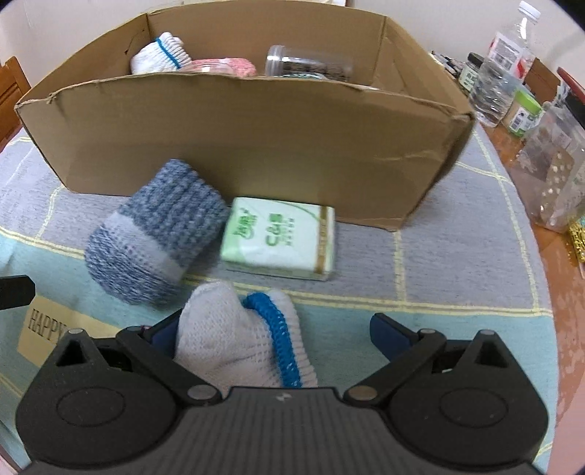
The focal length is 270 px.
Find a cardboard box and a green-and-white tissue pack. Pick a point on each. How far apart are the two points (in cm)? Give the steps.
Cardboard box: at (364, 152), depth ~ 12.3 cm
Green-and-white tissue pack: at (271, 238), depth ~ 15.4 cm
Offset across the image ~ 6.2 cm
Depth offset = 15.4 - 12.3 = 3.1 cm
Straight-line distance = sqrt(offset across the image**2 + depth offset**2) = sqrt(6.2**2 + 3.1**2) = 6.9 cm
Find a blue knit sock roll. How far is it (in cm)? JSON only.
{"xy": [139, 254], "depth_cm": 12.1}
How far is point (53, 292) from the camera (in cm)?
15.0
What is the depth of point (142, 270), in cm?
12.2
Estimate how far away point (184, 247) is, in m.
0.14
